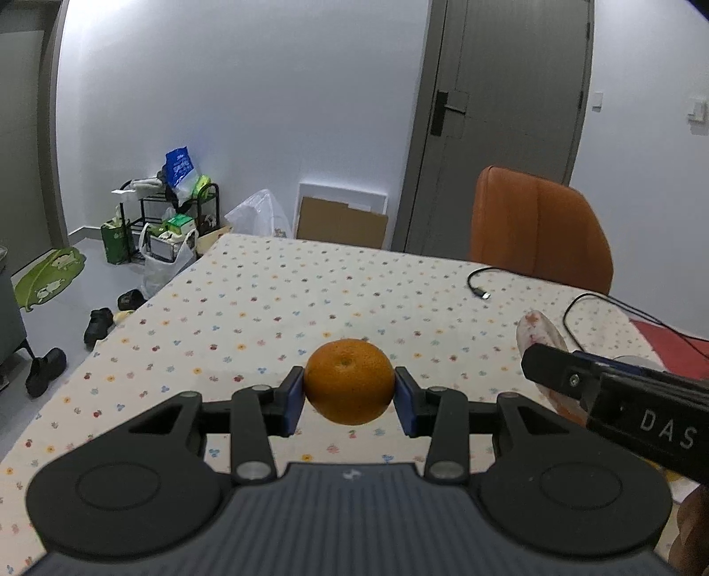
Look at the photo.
Length of the straight line joining the spot at pixel (227, 89) and the spot at pixel (394, 282)?
[1] 2.45m
[2] 1.61m
[2]
Ranking the spot at pixel (394, 282) and the spot at pixel (471, 322) by distance from the camera, which comes out farther?
[1] the spot at pixel (394, 282)
[2] the spot at pixel (471, 322)
[1]
Camera distance of the spot at pixel (227, 89)?
[1] 1.40m
[2] 0.36m
[3] 0.71m
[4] 2.74m
[1]
Depth estimate for the spot at pixel (129, 92), please.
[1] 4.36m
[2] 7.68m
[3] 1.40m
[4] 2.47m
[3]
